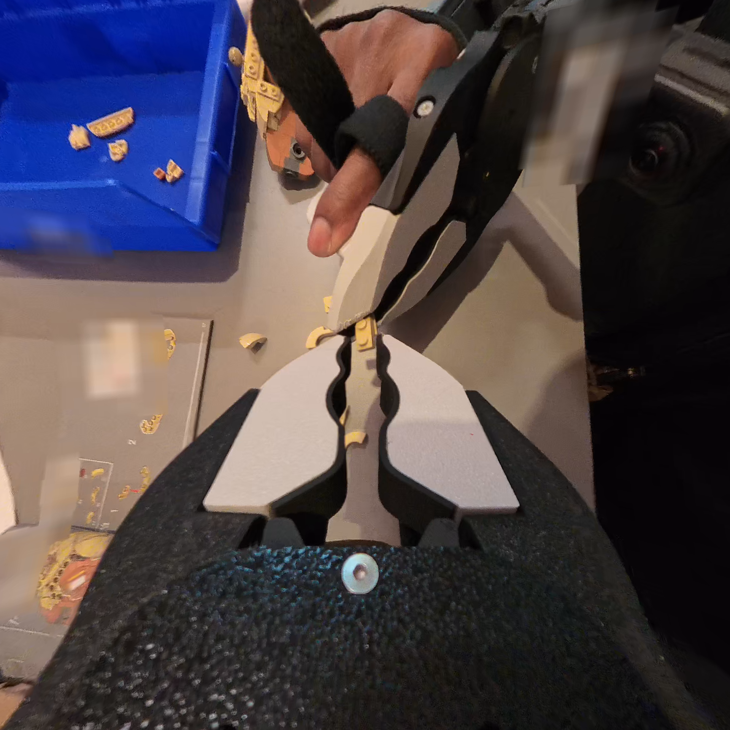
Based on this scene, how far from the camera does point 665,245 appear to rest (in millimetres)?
180

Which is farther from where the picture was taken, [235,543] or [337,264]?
[337,264]

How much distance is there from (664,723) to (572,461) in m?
0.215

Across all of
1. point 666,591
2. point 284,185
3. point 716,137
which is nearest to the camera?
point 716,137

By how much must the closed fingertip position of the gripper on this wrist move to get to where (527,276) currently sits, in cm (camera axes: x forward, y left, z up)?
(9.7, -12.8, 5.9)

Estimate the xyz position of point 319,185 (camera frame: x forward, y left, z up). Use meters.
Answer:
(0.271, 0.040, 0.159)

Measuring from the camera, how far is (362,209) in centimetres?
13.2

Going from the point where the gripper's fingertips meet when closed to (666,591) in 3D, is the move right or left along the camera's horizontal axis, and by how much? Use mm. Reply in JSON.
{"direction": "right", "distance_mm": 189}

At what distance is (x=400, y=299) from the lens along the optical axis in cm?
15.2

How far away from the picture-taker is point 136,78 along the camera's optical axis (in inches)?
12.06

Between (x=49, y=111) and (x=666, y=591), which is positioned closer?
(x=666, y=591)

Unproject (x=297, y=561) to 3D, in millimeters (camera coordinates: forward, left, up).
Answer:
(50, 11, -32)

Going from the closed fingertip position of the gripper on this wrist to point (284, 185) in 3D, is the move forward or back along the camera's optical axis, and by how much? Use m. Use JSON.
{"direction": "forward", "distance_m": 0.132}

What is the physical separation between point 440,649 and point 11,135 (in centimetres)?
53.9

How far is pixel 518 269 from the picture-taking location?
0.793ft

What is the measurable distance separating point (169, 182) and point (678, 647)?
554 mm

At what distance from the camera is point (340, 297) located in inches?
5.28

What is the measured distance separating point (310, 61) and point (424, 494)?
150 millimetres

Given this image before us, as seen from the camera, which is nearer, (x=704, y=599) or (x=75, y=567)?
(x=704, y=599)

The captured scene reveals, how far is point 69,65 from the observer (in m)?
0.303

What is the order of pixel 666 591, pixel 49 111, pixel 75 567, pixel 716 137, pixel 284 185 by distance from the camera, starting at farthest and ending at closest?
pixel 49 111 > pixel 284 185 > pixel 75 567 > pixel 666 591 > pixel 716 137

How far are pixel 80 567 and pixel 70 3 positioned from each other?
44.8 cm

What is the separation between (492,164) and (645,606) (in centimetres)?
30.7

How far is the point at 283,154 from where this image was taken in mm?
248

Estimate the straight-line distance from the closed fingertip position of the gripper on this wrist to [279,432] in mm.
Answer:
73

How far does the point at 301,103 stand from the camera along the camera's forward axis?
120 mm

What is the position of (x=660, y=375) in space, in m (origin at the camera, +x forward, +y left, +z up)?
(0.181, -0.175, -0.006)
